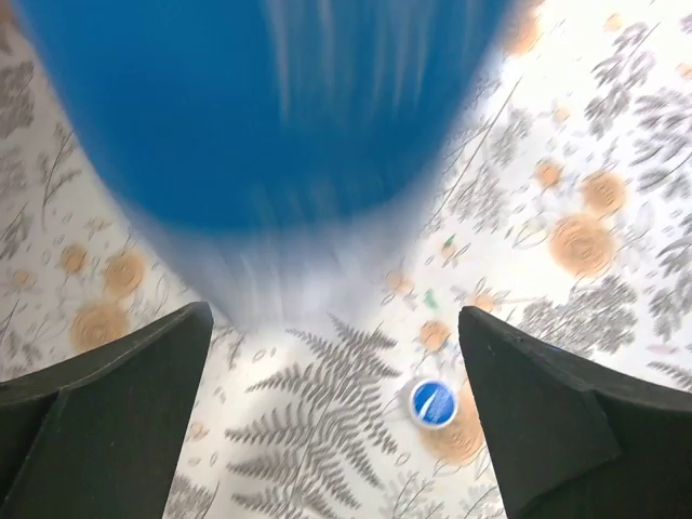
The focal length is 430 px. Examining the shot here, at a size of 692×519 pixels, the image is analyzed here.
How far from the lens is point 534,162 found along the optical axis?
0.968ft

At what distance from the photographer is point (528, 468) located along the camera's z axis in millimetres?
97

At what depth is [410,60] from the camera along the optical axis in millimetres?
303

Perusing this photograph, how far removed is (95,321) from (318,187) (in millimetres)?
175

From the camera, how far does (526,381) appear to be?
0.317 feet

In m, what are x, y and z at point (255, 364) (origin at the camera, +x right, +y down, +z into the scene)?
(-0.052, 0.065, 0.272)

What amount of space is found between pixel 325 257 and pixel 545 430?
20.7 centimetres

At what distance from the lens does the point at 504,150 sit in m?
0.298

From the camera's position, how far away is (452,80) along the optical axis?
309 mm

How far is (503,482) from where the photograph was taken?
0.367ft

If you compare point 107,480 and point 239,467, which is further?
point 239,467

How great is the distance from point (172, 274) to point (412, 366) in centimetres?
17.1

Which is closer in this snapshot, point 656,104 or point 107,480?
point 107,480

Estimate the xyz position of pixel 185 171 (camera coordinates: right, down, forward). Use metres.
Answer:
(-0.104, -0.063, 0.288)

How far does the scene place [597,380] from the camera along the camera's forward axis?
7.9 centimetres

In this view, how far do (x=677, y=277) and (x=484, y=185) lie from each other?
13.7cm

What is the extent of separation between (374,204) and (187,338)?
0.626 feet

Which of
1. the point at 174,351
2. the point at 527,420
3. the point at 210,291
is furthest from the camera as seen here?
the point at 210,291

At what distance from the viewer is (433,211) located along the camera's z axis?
0.290 metres

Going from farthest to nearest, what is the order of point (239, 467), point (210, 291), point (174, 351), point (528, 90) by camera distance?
1. point (528, 90)
2. point (210, 291)
3. point (239, 467)
4. point (174, 351)

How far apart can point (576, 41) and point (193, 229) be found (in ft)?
1.033

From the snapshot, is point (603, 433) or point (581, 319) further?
point (581, 319)

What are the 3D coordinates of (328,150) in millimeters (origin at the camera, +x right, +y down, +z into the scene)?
(-6, -77, 291)
